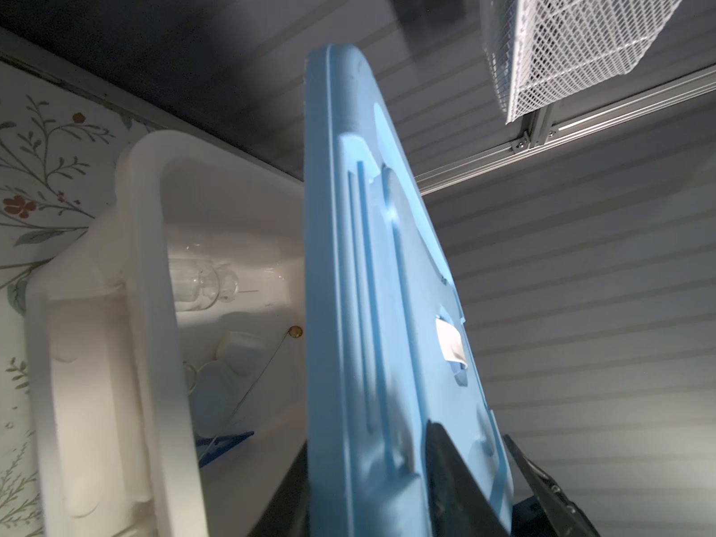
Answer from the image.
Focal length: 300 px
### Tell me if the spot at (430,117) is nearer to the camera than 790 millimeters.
yep

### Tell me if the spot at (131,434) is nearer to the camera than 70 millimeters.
nope

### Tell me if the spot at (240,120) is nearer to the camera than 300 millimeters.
nope

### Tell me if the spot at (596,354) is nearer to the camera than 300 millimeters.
nope

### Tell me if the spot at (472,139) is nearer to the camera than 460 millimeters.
nope

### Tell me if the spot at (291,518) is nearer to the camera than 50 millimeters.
nope

